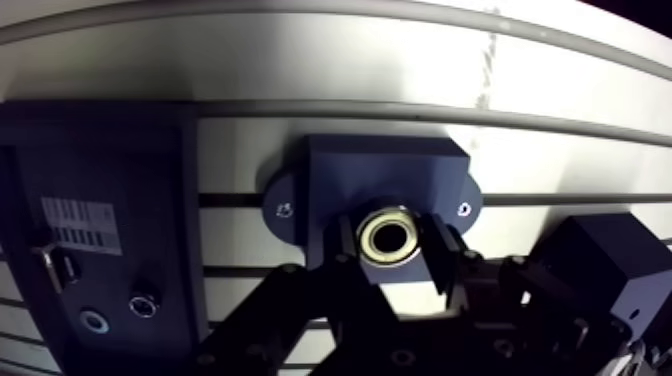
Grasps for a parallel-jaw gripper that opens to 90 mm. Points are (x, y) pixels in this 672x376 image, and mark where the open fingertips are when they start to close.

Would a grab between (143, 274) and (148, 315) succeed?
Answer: Yes

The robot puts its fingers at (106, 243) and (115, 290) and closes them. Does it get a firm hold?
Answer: No

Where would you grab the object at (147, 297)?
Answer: [[117, 283], [176, 308]]

